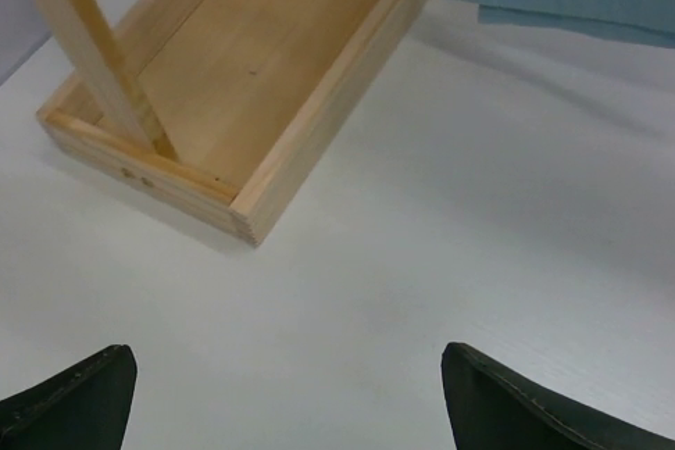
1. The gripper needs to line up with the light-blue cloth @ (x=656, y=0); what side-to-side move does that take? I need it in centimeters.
right: 26.4 cm
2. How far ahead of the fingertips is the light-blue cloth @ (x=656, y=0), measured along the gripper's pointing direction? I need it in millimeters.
approximately 328 mm
